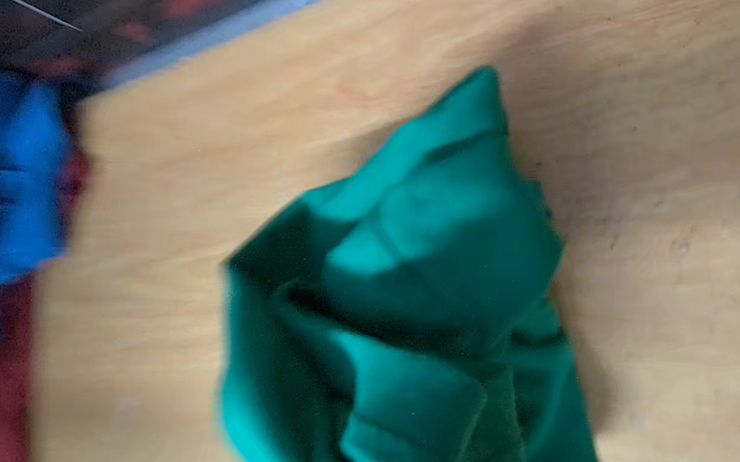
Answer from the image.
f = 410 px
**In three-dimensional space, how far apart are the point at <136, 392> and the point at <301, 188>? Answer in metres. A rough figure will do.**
0.22m.

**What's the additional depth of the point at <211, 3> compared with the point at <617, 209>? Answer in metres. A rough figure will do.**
0.18m.

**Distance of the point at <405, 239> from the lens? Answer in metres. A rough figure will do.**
0.17m.

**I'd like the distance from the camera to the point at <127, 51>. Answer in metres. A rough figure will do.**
0.44m.

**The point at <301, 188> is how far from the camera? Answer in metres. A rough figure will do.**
0.30m.

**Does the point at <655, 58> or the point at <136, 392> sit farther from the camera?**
The point at <136, 392>.

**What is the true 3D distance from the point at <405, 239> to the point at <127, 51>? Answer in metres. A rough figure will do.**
0.40m.

